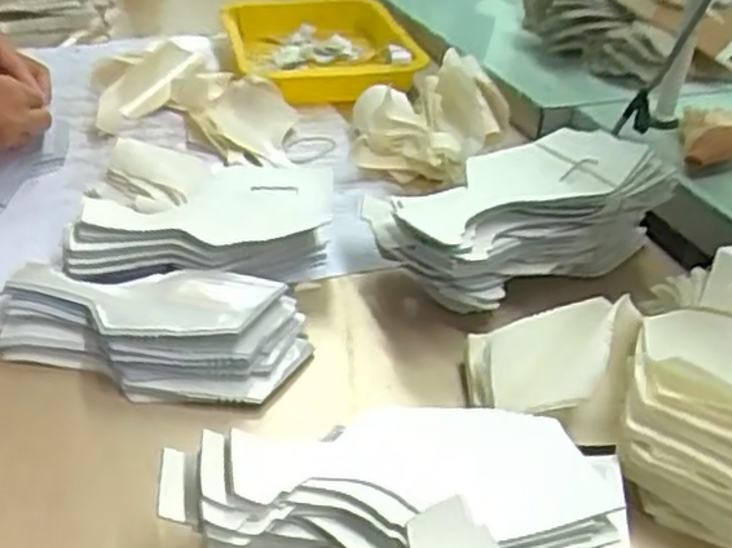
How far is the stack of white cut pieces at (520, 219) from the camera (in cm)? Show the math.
Edge pixels: (387, 258), (677, 165)
Real size: about 21.7 cm
Size in the image = sqrt((677 - 387)^2 + (258 - 165)^2) = 305 px
Focal length: about 850 px
Distance = focal length * real size / size in the image = 850 * 21.7 / 305 = 60.5 cm
